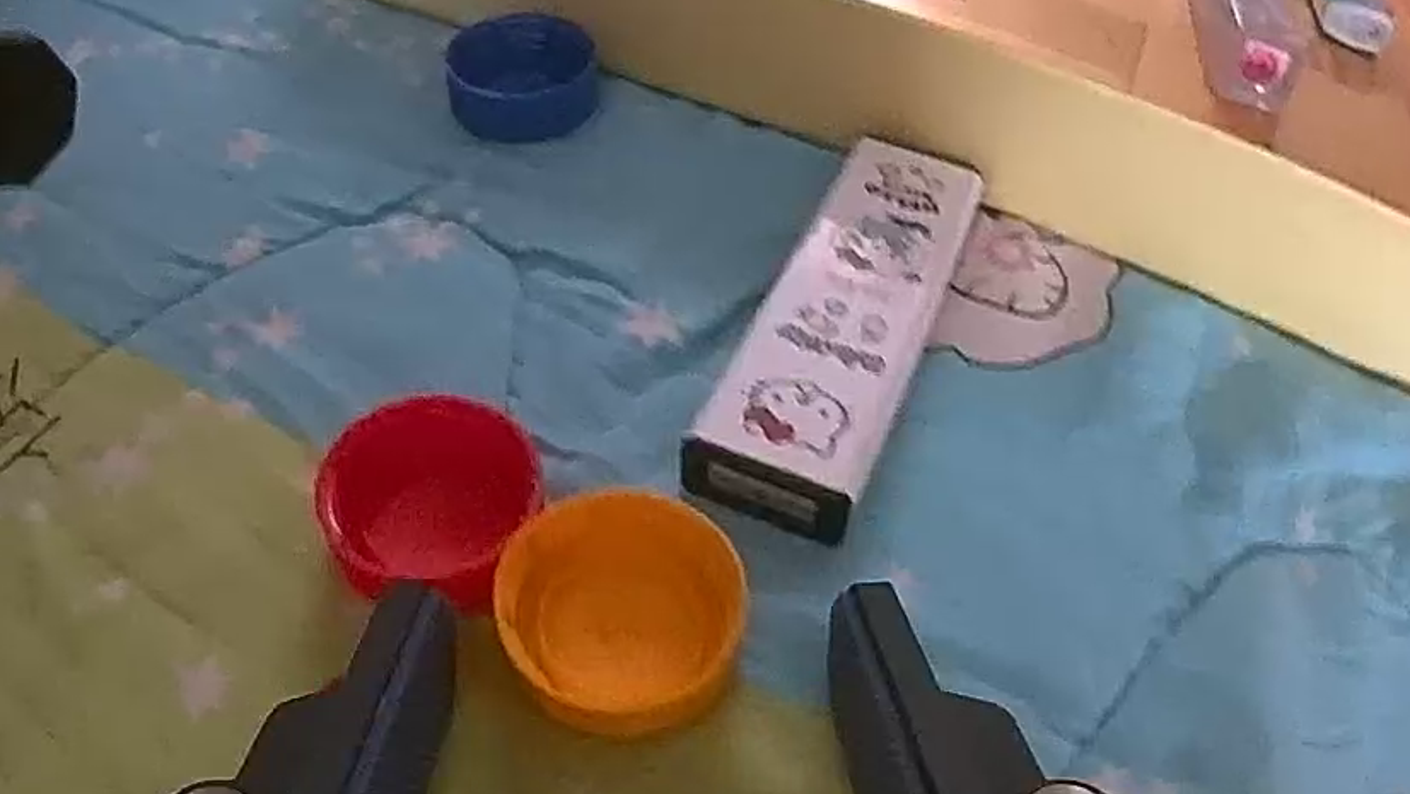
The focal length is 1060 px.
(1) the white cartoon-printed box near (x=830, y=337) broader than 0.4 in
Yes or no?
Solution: yes
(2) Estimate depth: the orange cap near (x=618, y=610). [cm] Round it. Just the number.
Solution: 13
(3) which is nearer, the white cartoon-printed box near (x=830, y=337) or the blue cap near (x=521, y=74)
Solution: white cartoon-printed box
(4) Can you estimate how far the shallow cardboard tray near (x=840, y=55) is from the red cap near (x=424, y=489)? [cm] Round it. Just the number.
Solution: 11
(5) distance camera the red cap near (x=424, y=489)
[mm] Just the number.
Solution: 141
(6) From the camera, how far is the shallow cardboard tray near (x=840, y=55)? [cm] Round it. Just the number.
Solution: 18
